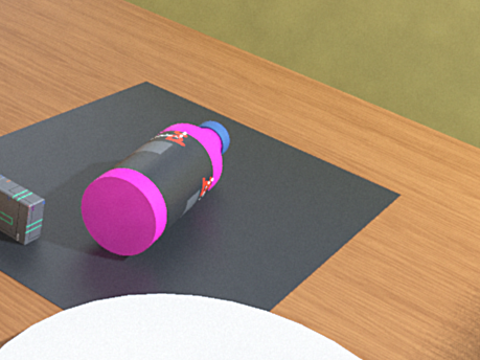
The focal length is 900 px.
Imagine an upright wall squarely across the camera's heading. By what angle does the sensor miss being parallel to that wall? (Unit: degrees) 28
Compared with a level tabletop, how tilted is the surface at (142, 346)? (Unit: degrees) 17
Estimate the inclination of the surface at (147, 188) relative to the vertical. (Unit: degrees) 59
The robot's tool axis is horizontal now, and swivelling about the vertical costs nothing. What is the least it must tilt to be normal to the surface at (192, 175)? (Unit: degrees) 32
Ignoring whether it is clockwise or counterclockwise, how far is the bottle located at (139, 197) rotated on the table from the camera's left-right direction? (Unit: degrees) 68
